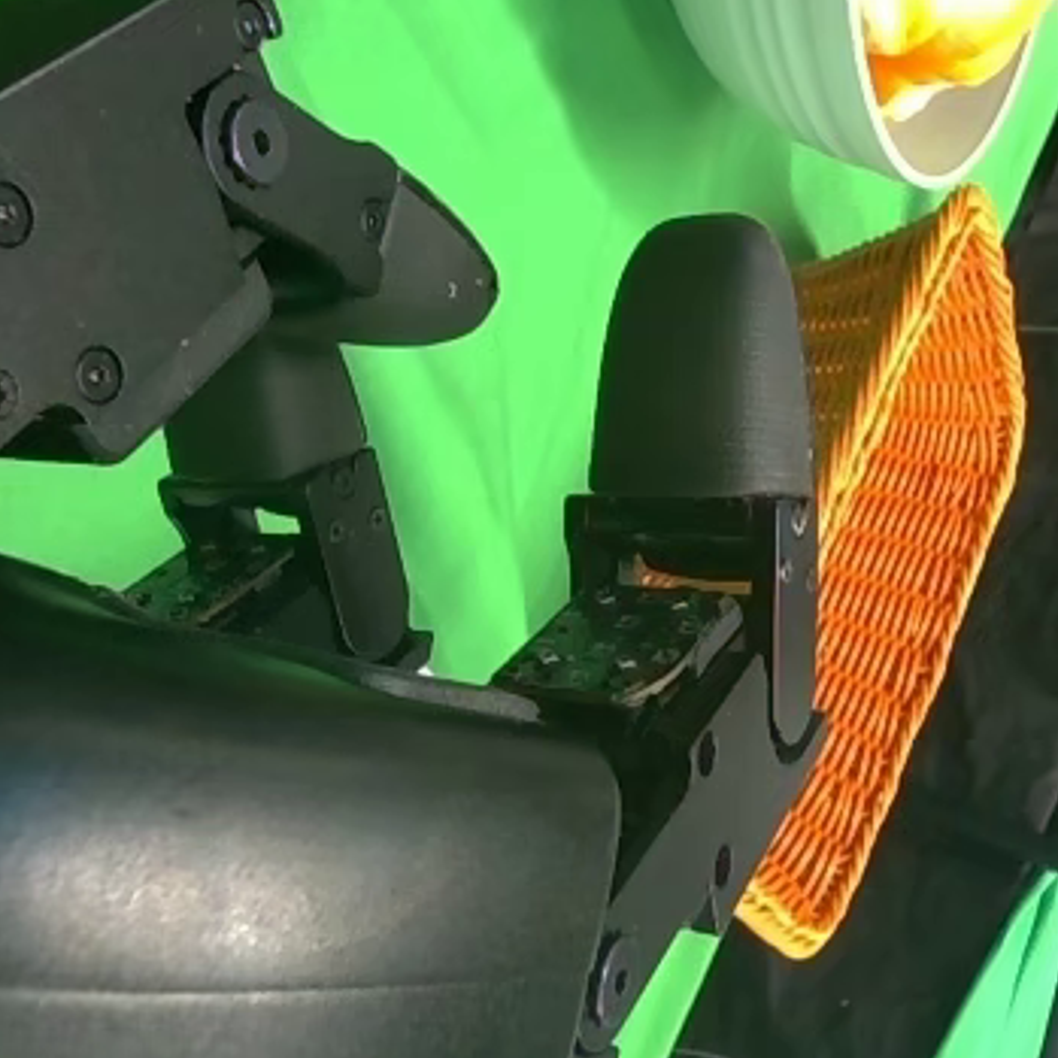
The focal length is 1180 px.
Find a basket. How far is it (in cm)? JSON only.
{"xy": [907, 316], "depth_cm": 42.7}
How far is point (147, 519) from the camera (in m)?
0.272
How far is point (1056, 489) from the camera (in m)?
1.050
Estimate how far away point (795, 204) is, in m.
0.518
